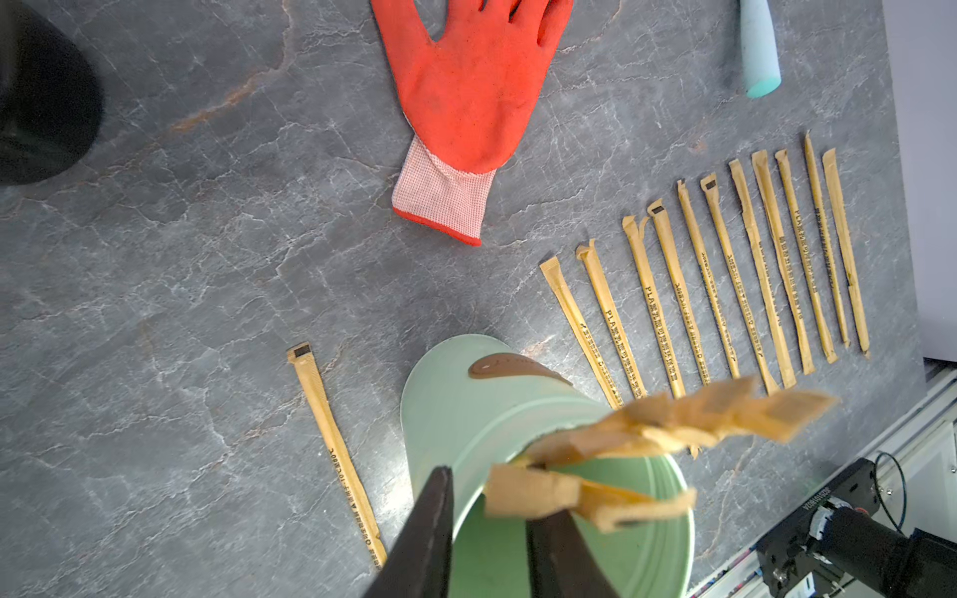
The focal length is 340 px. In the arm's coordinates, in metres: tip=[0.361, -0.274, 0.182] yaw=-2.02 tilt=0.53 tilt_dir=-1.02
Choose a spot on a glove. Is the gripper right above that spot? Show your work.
Glove: at (470, 79)
Going straight down, the gripper lands at: (419, 367)
Error right in the picture ≈ 0.036 m
Error up in the picture ≈ 0.190 m
Picture right, in the arm's axes = (cos(yaw), sin(yaw)) = (cos(-2.02), sin(-2.02)) = (-0.434, -0.901)
Picture up, in the arm's axes = (-sin(yaw), cos(yaw)) = (0.901, -0.434)
Move = error right × picture right + error up × picture up = 0.036 × (-0.434, -0.901) + 0.190 × (0.901, -0.434) = (0.156, -0.115) m
New position = tip + move = (0.361, -0.274) + (0.156, -0.115) = (0.517, -0.389) m
Length of the move = √(0.156² + (-0.115)²) = 0.194 m
Lined up (within 0.02 m)? 0.194 ≥ 0.02, so no
